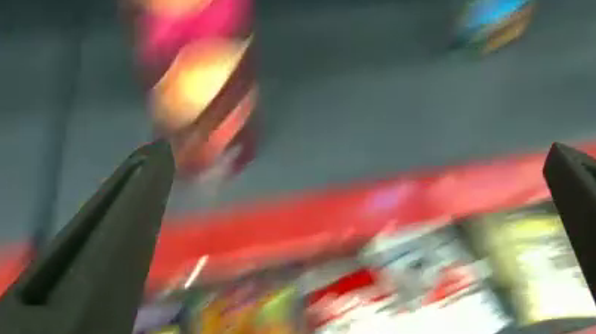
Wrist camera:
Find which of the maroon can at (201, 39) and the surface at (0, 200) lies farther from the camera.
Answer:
The surface at (0, 200).
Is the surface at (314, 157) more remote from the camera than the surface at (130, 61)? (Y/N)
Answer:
N.
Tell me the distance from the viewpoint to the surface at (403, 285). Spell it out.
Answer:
Twenty-eight inches.
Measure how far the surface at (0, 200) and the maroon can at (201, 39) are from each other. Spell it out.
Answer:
Seven inches.
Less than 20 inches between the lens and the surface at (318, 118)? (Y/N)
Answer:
Y.
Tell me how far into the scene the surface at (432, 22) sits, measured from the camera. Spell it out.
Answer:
Twenty-two inches.
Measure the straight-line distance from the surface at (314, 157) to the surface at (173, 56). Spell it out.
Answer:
Five inches.
